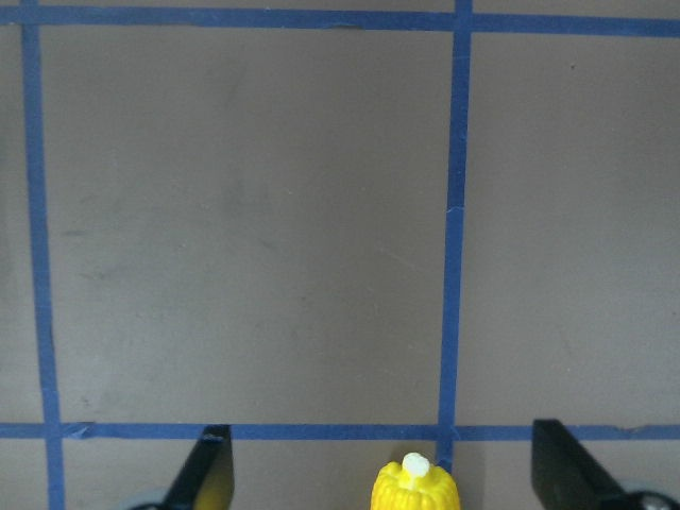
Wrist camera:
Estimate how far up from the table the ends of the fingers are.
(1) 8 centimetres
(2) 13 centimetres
2
